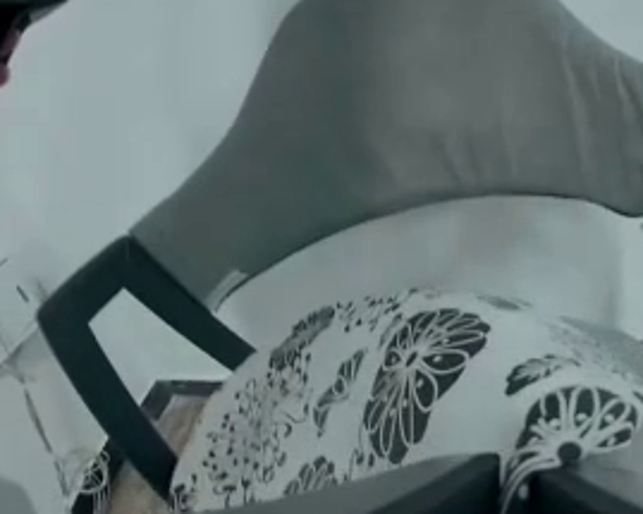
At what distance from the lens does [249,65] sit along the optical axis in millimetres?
537

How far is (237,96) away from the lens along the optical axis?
0.571 metres

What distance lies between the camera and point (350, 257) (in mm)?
652

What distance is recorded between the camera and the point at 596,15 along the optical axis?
29.5 centimetres

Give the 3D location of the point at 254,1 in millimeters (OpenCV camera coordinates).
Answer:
(-120, -342, 485)

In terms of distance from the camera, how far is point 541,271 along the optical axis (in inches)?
19.91

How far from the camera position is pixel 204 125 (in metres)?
0.625

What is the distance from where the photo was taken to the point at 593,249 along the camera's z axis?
0.445m

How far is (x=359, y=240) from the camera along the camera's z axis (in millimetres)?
627

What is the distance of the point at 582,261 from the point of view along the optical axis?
464 millimetres
